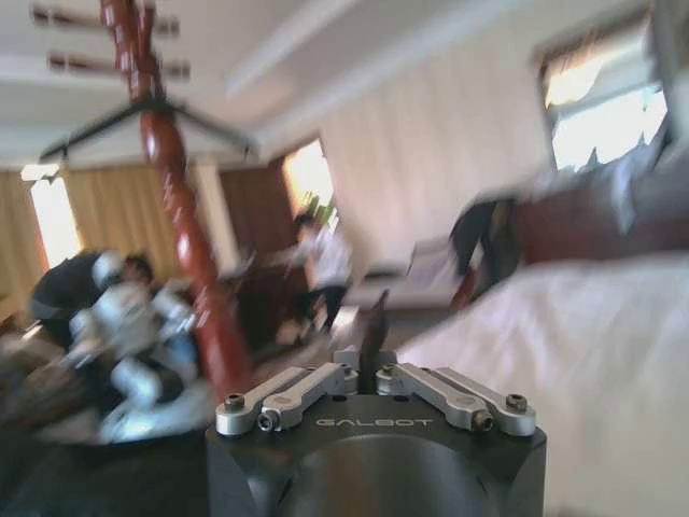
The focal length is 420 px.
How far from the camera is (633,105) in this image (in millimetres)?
2783

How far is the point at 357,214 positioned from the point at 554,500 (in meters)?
4.273

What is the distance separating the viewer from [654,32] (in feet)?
8.600

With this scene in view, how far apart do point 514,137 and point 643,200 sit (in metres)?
1.149

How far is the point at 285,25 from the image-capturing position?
10.740 ft

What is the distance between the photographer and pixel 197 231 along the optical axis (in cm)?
82.9

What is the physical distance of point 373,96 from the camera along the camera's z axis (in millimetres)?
4141

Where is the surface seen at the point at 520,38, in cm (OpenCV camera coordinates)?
(135.9, -167.7, 312.8)

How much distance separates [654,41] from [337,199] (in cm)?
299.2

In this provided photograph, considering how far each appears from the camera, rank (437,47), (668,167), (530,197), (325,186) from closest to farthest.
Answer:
(668,167) < (530,197) < (437,47) < (325,186)

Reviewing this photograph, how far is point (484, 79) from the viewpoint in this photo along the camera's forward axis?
336.6 cm

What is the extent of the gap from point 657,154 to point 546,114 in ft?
2.960

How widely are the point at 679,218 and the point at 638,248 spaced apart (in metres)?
0.260

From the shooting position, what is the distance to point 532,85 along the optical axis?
123.66 inches

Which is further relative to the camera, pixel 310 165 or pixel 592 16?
pixel 310 165

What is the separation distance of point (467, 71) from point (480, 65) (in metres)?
0.116

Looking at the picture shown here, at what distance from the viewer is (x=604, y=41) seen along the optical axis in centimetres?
278.4

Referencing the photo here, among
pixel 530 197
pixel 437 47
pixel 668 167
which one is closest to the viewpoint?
pixel 668 167

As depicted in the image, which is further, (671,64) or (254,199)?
(254,199)

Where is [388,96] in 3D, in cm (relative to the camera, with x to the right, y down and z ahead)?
(46.8, -158.4, 402.1)

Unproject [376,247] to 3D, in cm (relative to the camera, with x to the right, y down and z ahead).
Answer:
(39.7, -15.7, 453.4)

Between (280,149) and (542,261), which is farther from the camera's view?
(280,149)

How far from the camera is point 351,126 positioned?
440.9cm
